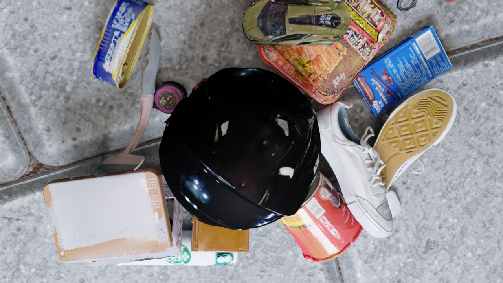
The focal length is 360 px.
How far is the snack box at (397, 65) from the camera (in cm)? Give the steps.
Edges: (361, 95), (441, 43)
Physical size parallel to the image plane ≈ 16.9 cm
Apparent size = √((441 − 361)² + (95 − 43)²) = 95 px
Distance from the camera = focal length × physical size / apparent size = 360 × 16.9 / 95 = 64.0 cm
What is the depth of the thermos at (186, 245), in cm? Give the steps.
Edges: (118, 263), (230, 263)
Physical size parallel to the image plane ≈ 21.3 cm
Apparent size = 230 − 118 = 112 px
Distance from the camera = focal length × physical size / apparent size = 360 × 21.3 / 112 = 68.5 cm
